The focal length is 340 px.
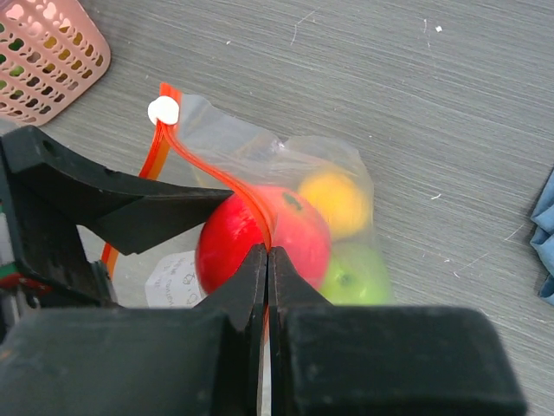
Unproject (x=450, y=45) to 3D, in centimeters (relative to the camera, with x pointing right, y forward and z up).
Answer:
(21.8, 41.1, 20.3)

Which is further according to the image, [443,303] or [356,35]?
[356,35]

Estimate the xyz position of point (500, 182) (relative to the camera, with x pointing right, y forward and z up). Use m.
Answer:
(0.261, 0.384, 0.034)

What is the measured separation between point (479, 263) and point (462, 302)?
4.6cm

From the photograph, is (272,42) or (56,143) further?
(272,42)

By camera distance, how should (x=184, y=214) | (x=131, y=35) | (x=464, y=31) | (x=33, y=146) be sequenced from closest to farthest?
(x=33, y=146)
(x=184, y=214)
(x=464, y=31)
(x=131, y=35)

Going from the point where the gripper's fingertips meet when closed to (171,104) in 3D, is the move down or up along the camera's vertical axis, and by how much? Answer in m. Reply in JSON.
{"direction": "up", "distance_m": 0.078}

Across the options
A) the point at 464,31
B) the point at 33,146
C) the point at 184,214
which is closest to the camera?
the point at 33,146

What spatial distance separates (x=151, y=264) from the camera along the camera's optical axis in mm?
397

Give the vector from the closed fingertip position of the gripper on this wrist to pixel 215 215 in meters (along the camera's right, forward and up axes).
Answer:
(-0.031, 0.051, 0.016)

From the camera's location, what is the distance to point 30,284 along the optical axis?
113 mm

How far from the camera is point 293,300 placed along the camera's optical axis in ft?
0.283

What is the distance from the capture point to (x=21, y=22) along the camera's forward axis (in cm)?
30.0

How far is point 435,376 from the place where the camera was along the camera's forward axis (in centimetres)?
3.1

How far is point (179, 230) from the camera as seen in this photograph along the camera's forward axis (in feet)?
0.692

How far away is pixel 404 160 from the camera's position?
1.297ft

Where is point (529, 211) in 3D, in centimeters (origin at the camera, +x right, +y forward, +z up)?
(28.9, 37.8, 0.0)

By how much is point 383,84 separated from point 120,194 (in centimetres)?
35.5

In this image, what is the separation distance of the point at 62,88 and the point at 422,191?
43.6cm

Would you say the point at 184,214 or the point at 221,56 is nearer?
the point at 184,214

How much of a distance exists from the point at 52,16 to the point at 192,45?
0.157m

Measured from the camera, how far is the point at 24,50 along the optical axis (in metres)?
0.322

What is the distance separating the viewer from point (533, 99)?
1.296 ft

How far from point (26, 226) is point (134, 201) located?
0.178 feet

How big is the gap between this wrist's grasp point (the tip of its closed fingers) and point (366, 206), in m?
0.262

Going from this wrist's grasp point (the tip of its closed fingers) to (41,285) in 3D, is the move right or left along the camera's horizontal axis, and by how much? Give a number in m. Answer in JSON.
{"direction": "left", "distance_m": 0.077}

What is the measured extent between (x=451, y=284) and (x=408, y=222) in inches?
3.23
